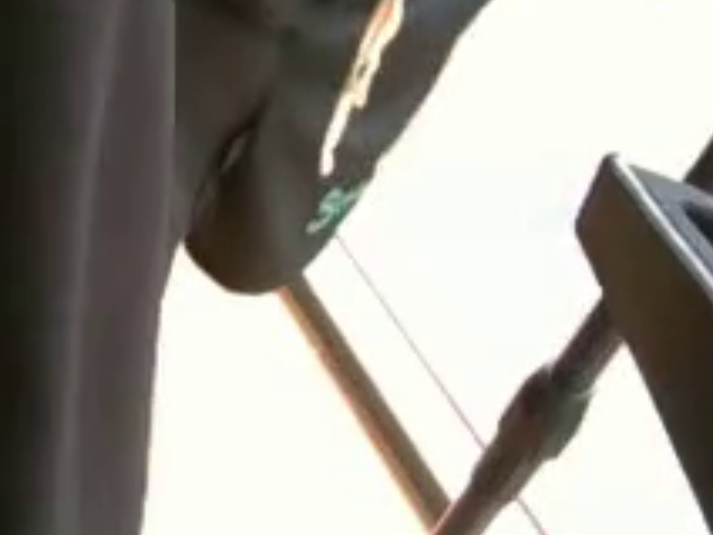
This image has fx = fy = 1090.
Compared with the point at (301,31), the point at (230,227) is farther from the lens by 142 millimeters.
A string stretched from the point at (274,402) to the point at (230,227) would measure 777 millimeters.
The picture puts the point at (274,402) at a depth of 1476 millimeters.
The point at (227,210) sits 718 millimeters from the camera.
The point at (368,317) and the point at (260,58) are 1025 millimeters apart.
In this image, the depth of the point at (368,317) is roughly 1604 millimeters.
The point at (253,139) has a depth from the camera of 663 millimeters.
